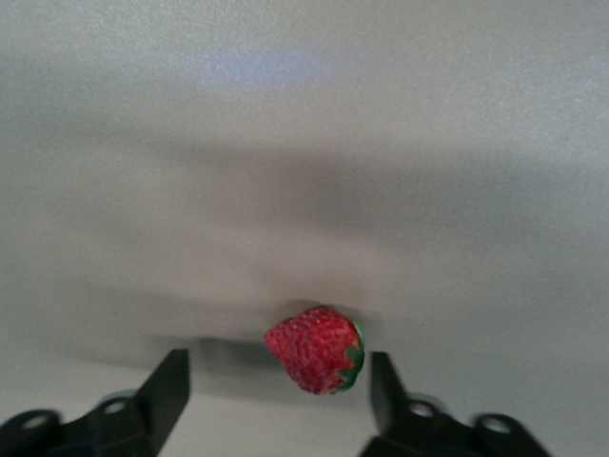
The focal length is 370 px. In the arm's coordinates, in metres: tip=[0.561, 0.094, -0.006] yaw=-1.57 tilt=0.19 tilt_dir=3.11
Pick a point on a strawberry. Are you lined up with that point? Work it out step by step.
Strawberry: at (314, 347)
Where the gripper would land: (282, 364)
Offset right in the image: about 0.014 m
Offset up in the image: about 0.025 m
Image right, in the arm's axes = (cos(yaw), sin(yaw)) = (cos(-1.57), sin(-1.57)) = (0.001, -1.000)
Image up, in the arm's axes = (-sin(yaw), cos(yaw)) = (1.000, 0.001)
Move = offset right * image right + offset up * image up = 0.014 * (0.001, -1.000) + 0.025 * (1.000, 0.001) = (0.025, -0.014) m
Target = tip + move = (0.561, 0.094) + (0.025, -0.014) = (0.586, 0.080) m
Distance to move = sqrt(0.025^2 + (-0.014)^2) = 0.029 m
Lined up (within 0.02 m)? 0.029 >= 0.02, so no
